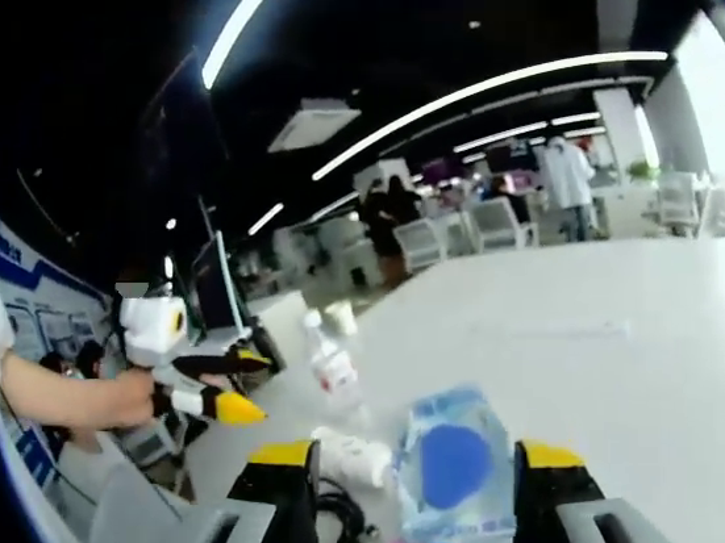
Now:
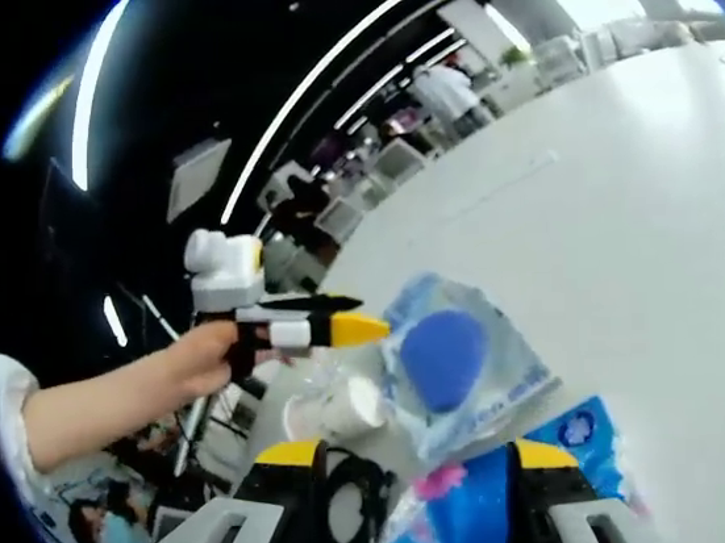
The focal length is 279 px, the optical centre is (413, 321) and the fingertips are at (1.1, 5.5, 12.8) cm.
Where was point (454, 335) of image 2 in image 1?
[469, 453]
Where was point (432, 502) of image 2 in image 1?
out of view
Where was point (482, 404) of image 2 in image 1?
[464, 520]
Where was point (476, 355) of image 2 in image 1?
[478, 479]
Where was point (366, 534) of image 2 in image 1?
out of view
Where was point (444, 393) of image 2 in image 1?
[440, 493]
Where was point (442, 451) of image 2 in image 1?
[423, 537]
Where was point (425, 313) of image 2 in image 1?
[457, 421]
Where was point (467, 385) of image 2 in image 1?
[461, 497]
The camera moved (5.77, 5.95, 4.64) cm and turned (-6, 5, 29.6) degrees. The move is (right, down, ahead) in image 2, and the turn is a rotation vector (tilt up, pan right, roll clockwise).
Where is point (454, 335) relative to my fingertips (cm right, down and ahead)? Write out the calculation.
Same point in image 1: (469, 453)
Lens distortion: too large to triangulate
Estimated depth ≈ 23.8 cm
Right of the camera = (x − centre x) × depth ÷ focal length = (454 − 413) × 23.8 ÷ 279 = 3.5 cm
Down from the camera = (y − centre y) × depth ÷ focal length = (335 − 321) × 23.8 ÷ 279 = 1.2 cm
From the fingertips = (right, down, depth) − fingertips = (3.5, 1.2, 23.8) − (1.1, 5.5, 12.8) = (2.4, -4.3, 11.0) cm
Between the fingers? no
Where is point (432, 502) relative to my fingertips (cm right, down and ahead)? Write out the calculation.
Same point in image 1: out of view, so can't triangulate
Estimated depth ≈ 14.2 cm
Right of the camera ≈ 1.1 cm
Down from the camera ≈ 11.0 cm
From the fingertips = (right, down, depth) − fingertips = (1.1, 11.0, 14.2) − (1.1, 5.5, 12.8) = (0.0, 5.5, 1.4) cm
Between the fingers? no
